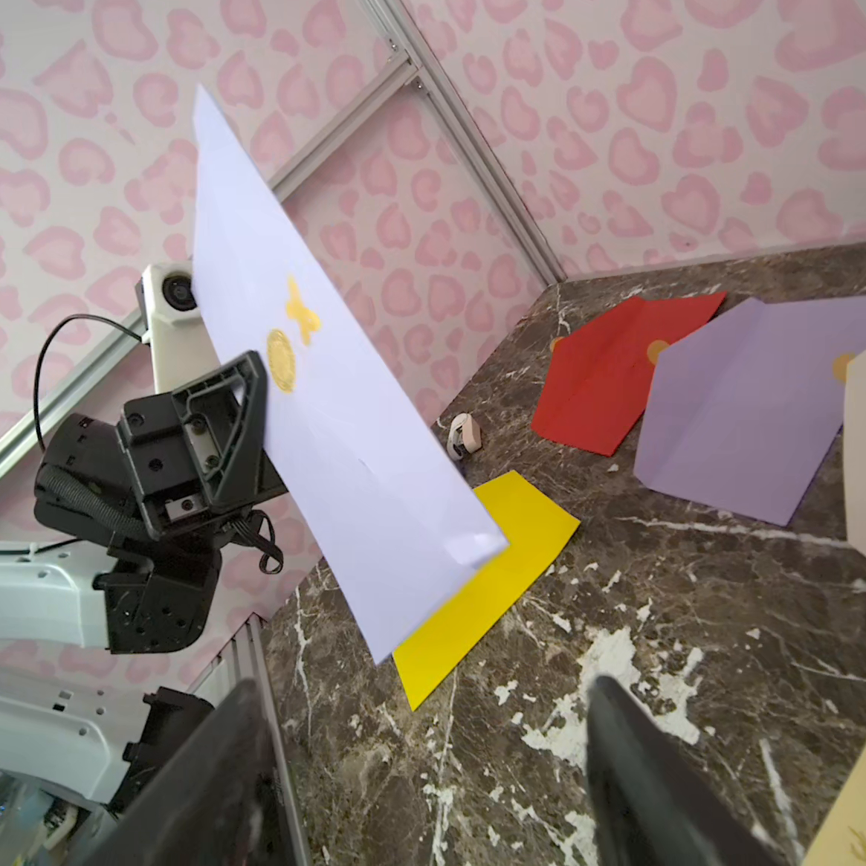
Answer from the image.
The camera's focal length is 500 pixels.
(1) State whether the round gold seal appears left or right of the gripper.
A. right B. left
Solution: B
(2) Give the along-axis distance from the fingertip plane to the round gold seal.
A. 3.0 centimeters B. 13.2 centimeters C. 1.4 centimeters D. 6.3 centimeters
Solution: B
